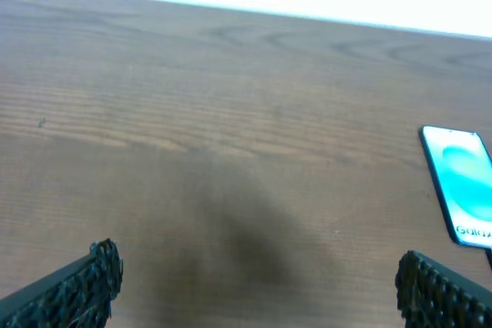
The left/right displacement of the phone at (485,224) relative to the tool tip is 220 millimetres to the right.
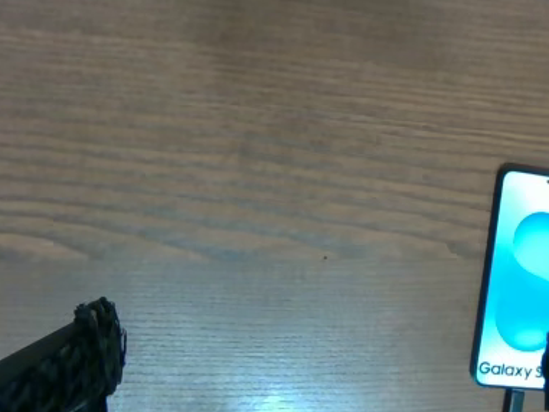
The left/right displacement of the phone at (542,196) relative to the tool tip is 153 millimetres to the right.
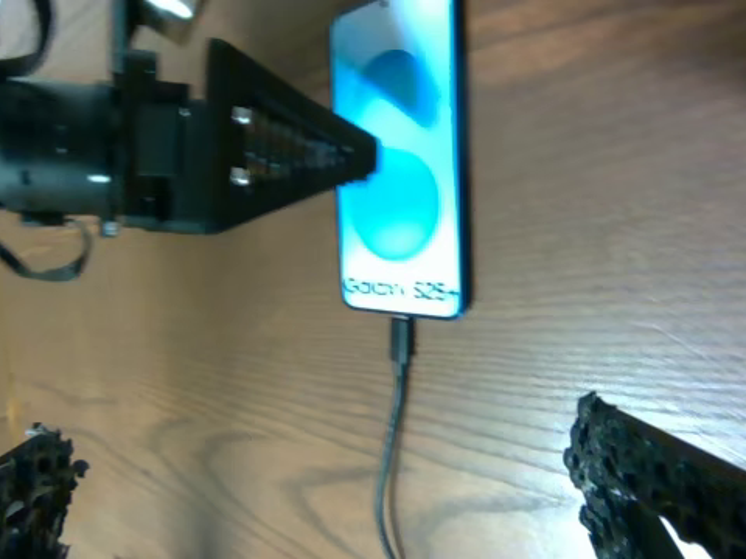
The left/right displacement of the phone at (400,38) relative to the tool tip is 46 millimetres to the right.
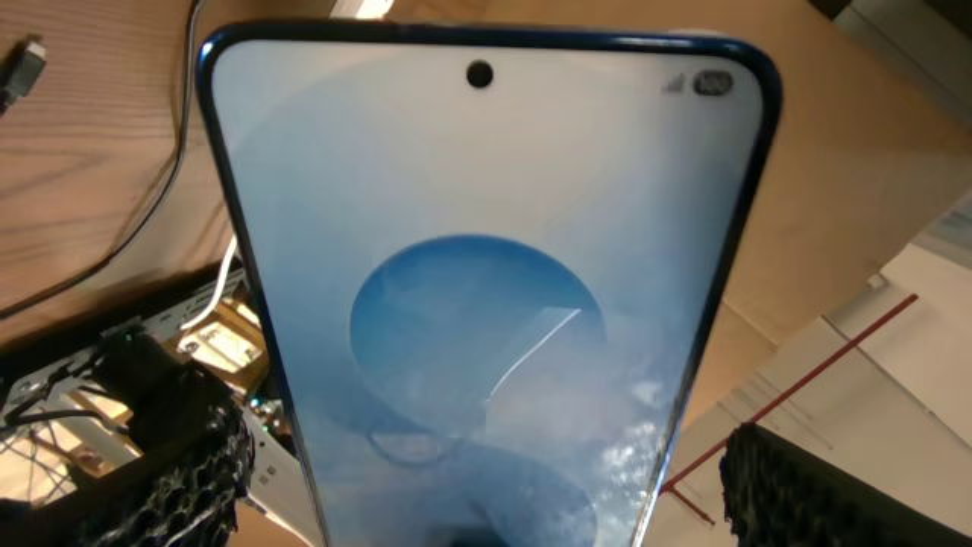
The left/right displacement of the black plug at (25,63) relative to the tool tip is 244 millimetres to the left.
